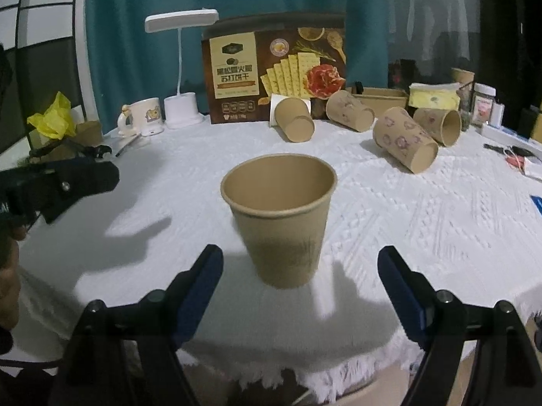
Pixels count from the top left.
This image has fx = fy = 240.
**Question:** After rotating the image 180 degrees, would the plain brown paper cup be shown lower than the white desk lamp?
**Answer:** no

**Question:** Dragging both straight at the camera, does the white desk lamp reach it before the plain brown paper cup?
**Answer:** no

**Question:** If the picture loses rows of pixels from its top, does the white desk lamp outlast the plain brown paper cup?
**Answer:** no

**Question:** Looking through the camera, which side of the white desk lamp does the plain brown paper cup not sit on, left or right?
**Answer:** left

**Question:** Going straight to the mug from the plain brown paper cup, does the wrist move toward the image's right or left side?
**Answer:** left

